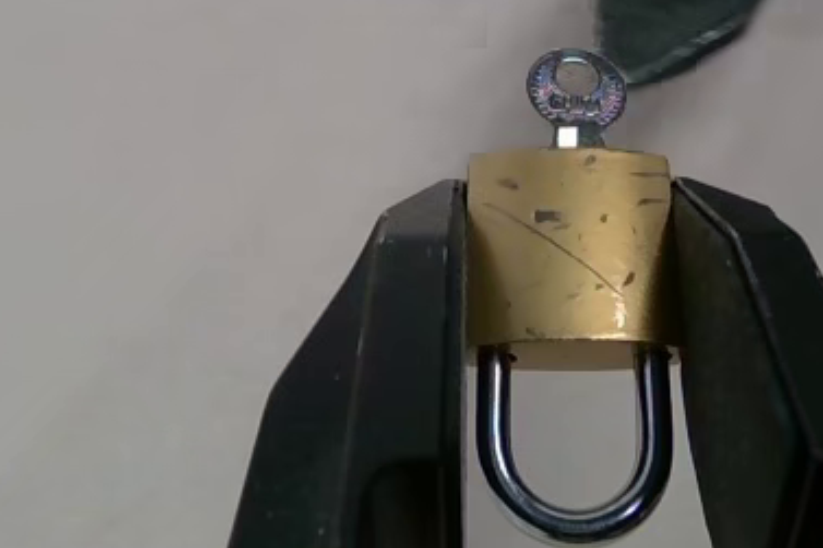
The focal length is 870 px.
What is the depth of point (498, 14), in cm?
30.7
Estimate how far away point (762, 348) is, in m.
0.069
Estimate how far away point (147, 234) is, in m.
0.246
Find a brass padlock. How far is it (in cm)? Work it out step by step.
Pixel: (570, 217)
Edges: (571, 51), (571, 542)
Size in pixels = 542 − 51 = 491 px
Actual size ≈ 5.9 cm
Depth = focal length × actual size ÷ size in pixels = 870 × 5.9 ÷ 491 = 10.5 cm
